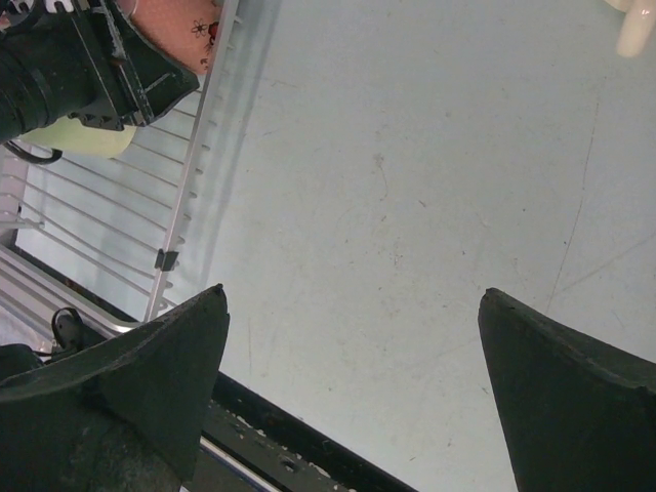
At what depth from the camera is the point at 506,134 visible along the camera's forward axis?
1.114 ft

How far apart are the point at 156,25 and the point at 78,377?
0.361 m

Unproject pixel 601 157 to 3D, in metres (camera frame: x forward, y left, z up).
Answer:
(0.309, -0.200, 0.065)

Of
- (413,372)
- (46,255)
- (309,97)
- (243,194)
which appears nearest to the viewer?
(413,372)

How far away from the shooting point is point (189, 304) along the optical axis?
12.4cm

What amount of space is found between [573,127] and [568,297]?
0.420 feet

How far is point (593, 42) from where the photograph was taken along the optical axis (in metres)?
0.308

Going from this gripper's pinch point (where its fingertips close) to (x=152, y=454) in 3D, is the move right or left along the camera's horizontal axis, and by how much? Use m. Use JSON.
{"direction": "left", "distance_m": 0.046}

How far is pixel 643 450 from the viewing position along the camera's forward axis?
62 mm

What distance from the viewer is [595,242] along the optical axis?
31.3 cm

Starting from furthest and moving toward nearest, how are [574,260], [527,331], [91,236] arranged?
[91,236] → [574,260] → [527,331]

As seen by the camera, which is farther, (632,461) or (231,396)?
(231,396)

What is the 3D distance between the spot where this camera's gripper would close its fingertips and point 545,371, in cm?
6.8

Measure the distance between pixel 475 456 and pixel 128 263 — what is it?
43.8cm

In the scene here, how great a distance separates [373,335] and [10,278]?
0.569m

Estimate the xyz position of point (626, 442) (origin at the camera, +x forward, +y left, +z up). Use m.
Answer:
(0.066, -0.047, -0.031)

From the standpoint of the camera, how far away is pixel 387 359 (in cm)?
39.7

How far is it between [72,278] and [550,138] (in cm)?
59.2

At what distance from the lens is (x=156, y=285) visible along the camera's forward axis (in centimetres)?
43.4

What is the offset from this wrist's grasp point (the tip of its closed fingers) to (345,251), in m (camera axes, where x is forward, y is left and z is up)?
(0.262, -0.009, 0.012)

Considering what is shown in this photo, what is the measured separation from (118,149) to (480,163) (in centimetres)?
36.6

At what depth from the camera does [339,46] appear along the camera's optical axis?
15.93 inches

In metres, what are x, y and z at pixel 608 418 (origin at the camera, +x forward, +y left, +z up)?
(0.071, -0.047, -0.029)

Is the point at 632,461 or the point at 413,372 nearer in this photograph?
the point at 632,461

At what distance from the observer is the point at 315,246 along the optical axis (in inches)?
16.80

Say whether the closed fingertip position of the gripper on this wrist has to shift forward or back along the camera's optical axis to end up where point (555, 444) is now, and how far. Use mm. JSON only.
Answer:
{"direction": "back", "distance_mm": 59}

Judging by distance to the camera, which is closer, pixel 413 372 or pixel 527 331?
pixel 527 331
